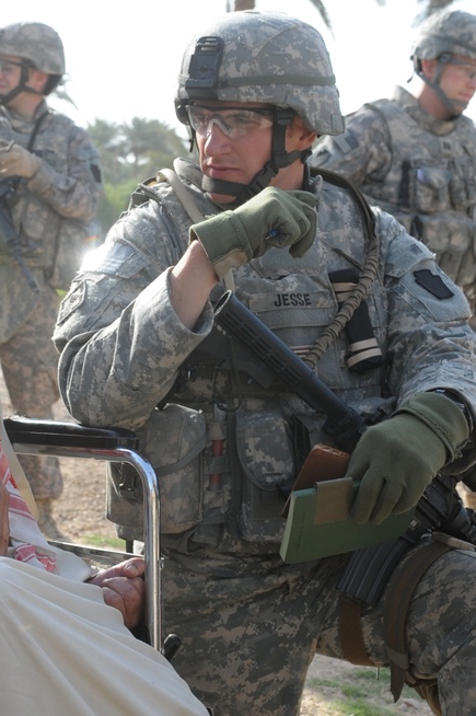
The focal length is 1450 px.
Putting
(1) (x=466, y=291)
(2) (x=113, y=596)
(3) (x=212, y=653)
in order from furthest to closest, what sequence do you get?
(1) (x=466, y=291), (3) (x=212, y=653), (2) (x=113, y=596)

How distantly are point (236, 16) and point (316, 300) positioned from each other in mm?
668

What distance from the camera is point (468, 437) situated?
3.11 metres

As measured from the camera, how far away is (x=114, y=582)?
8.74ft

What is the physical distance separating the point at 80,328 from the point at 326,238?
630 millimetres

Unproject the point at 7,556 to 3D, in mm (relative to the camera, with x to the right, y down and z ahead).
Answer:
(-422, 363, 2623)

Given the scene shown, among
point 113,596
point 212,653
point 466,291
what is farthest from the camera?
point 466,291

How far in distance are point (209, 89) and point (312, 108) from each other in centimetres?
23

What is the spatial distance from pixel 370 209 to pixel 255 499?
747 millimetres

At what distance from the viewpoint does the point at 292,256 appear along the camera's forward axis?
3141 mm

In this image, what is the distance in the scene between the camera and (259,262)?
10.8ft

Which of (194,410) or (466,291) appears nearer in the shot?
(194,410)

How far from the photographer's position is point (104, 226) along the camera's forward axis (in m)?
30.1

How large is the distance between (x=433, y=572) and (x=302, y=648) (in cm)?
38

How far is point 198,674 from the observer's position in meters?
3.16

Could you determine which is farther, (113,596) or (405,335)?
(405,335)

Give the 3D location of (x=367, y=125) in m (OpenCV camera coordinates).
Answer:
(0.58, -1.05, 6.74)

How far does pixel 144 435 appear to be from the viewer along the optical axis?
10.3 feet

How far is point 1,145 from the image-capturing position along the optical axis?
744 centimetres

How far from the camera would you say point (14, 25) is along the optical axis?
24.3ft

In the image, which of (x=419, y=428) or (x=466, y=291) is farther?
(x=466, y=291)

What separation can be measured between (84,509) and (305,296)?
523 centimetres

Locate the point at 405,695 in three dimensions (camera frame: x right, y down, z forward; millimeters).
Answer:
(584, 1176, 5049)
